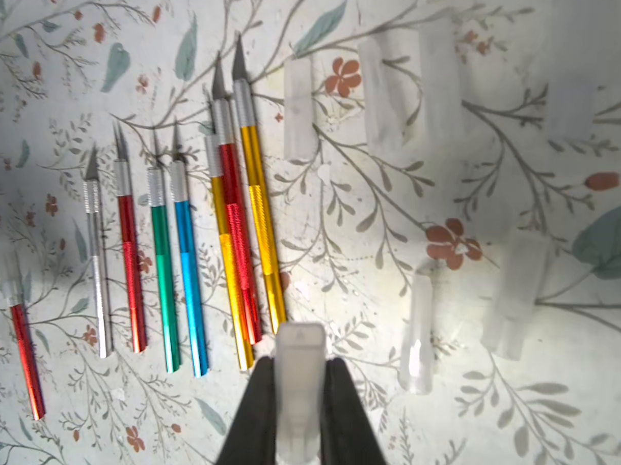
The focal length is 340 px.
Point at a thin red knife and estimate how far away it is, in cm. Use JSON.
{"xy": [125, 202], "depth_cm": 21.0}
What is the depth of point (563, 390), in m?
0.118
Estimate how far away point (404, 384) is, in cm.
14.4
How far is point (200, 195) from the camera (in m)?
0.187
